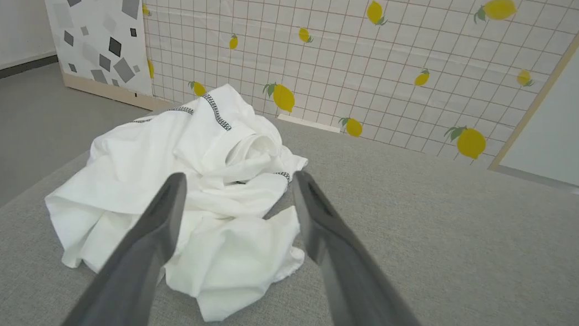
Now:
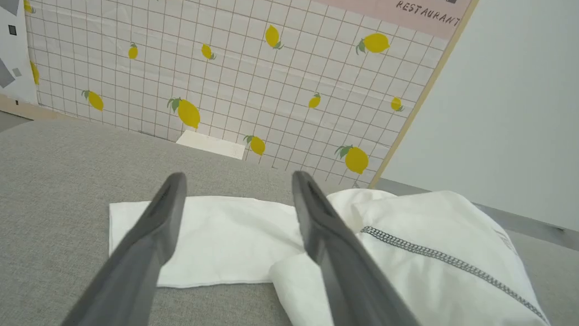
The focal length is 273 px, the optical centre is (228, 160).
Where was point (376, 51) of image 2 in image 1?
[499, 18]
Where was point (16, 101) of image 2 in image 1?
[135, 94]
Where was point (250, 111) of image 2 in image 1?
[347, 92]
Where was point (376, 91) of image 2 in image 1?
[499, 64]
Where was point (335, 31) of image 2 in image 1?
[449, 0]
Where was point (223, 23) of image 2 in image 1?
[322, 5]
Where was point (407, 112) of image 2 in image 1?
[538, 86]
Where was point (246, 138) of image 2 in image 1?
[342, 120]
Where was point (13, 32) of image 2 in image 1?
[134, 34]
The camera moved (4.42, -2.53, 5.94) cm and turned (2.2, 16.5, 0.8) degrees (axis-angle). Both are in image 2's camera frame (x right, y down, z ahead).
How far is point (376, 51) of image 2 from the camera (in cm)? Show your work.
In image 1: (499, 18)
Lens distortion: too large to triangulate
Depth ≈ 75.1 cm
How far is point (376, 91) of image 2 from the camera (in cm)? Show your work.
In image 1: (499, 64)
Lens distortion: too large to triangulate
Depth ≈ 80.0 cm
